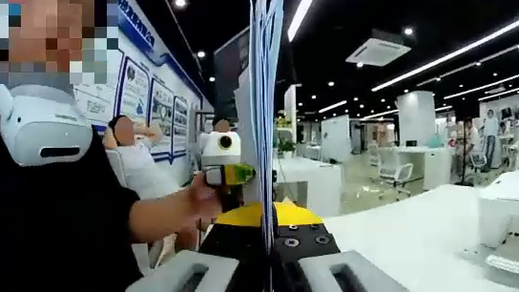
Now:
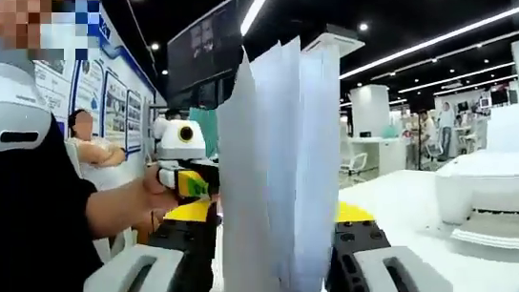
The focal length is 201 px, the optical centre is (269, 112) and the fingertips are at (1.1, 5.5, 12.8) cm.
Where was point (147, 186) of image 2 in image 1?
[193, 193]
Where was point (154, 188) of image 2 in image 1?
[199, 195]
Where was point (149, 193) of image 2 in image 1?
[194, 200]
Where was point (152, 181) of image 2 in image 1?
[198, 188]
